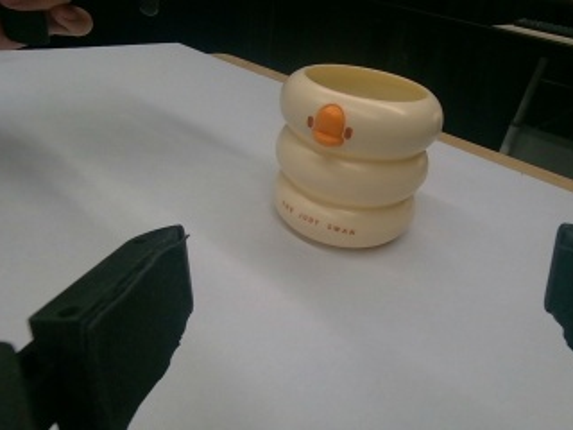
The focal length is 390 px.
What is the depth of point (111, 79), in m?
0.462
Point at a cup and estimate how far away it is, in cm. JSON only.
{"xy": [362, 117], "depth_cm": 20.5}
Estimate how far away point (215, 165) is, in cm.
33.0
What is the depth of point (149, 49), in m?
0.608
